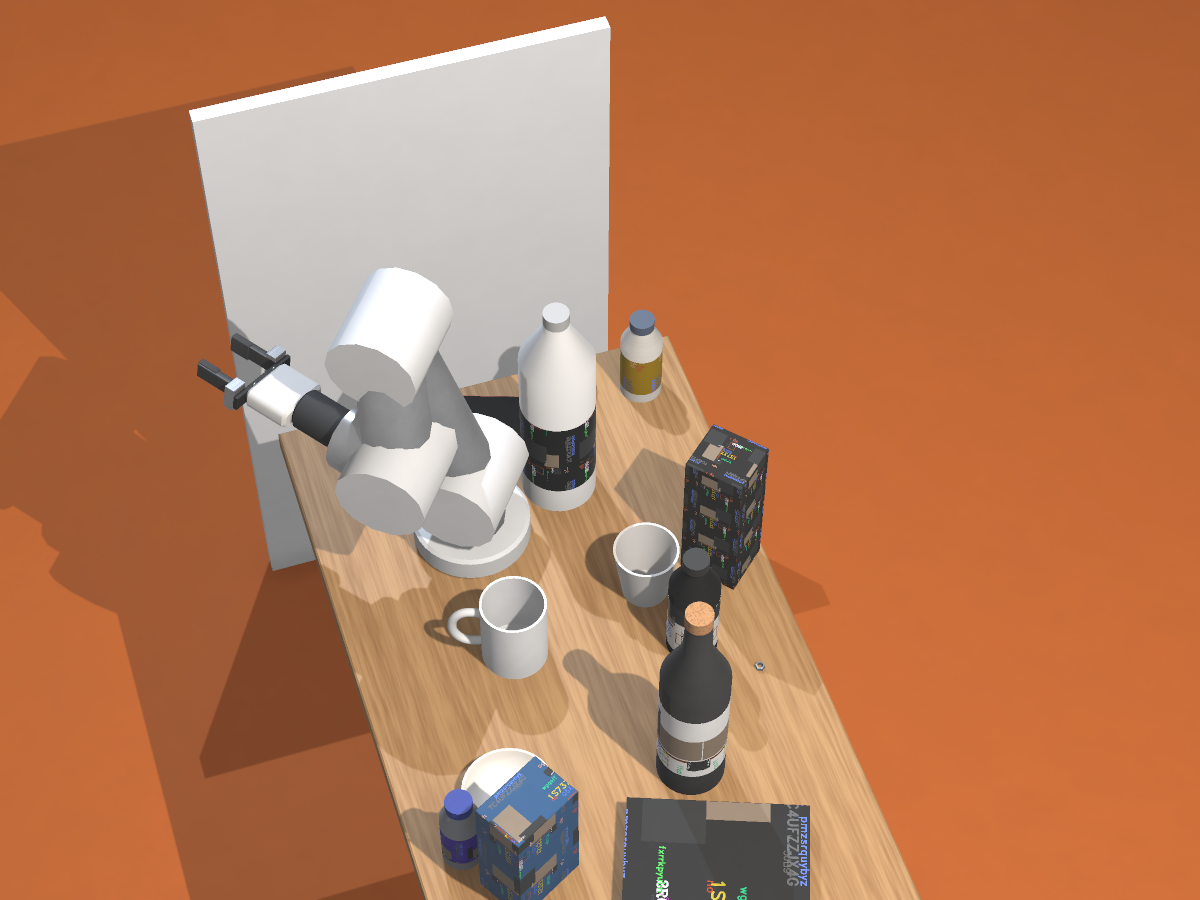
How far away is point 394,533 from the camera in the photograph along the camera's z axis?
2777 millimetres

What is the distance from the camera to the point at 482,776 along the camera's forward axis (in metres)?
2.751

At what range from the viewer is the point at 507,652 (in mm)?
2792

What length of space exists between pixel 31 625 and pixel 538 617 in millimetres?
1117

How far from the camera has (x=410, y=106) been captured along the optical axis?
306.7 cm

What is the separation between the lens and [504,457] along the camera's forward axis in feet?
9.358

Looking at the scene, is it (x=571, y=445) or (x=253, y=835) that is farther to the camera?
(x=253, y=835)

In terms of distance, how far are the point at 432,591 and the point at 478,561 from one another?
0.217 feet

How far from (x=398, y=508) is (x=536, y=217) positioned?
0.687 metres

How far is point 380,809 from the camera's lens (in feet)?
11.411

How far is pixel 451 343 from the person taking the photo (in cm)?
344.3

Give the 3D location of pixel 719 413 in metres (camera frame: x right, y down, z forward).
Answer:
(0.185, -0.057, 3.900)

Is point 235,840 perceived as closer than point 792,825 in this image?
No

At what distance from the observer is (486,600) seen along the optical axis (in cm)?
280.7

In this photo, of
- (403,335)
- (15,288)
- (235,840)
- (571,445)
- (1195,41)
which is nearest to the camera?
(403,335)

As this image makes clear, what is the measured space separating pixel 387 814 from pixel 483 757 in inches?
29.87

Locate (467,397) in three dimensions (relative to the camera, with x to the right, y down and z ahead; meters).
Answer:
(-0.162, -0.064, 3.070)

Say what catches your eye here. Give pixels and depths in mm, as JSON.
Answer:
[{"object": "bottle", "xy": [641, 358], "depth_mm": 3008}]
